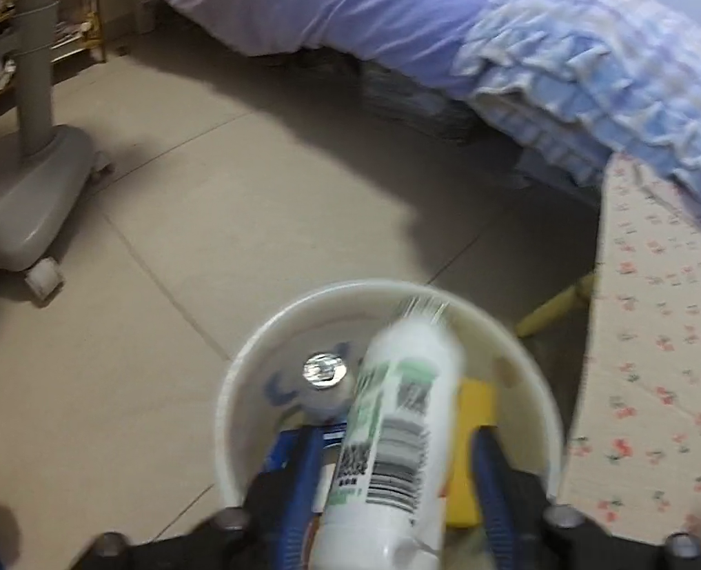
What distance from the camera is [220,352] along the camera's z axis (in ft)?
1.80

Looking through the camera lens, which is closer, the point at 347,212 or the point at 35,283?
the point at 35,283

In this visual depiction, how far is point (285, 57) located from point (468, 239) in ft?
2.47

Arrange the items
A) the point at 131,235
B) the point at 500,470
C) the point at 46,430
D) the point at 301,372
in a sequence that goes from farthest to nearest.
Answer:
1. the point at 131,235
2. the point at 46,430
3. the point at 301,372
4. the point at 500,470

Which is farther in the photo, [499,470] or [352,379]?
[352,379]

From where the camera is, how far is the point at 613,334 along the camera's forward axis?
0.798 ft

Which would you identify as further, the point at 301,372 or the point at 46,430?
the point at 46,430

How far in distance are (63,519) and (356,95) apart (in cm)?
104.8

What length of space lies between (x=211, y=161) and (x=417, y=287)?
679 mm

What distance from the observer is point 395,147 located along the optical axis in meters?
0.88

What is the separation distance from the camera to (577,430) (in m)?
0.20

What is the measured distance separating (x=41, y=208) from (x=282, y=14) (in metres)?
0.58

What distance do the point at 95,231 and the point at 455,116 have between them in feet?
2.50

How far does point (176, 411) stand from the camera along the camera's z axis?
490mm

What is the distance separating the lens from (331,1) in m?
0.65

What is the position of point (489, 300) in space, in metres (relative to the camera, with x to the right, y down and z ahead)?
(0.220, 0.022, 0.654)

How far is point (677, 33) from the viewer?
0.34 meters

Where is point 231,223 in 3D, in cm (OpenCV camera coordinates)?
(-20.1, -10.6, 69.3)

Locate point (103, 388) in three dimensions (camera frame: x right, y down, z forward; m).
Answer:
(-0.338, 0.128, 0.493)

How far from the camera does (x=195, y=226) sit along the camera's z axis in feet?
2.24

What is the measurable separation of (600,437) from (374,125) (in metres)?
0.86

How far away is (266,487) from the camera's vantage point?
0.283 feet

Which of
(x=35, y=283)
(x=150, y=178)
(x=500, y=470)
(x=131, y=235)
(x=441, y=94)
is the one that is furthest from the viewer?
(x=441, y=94)
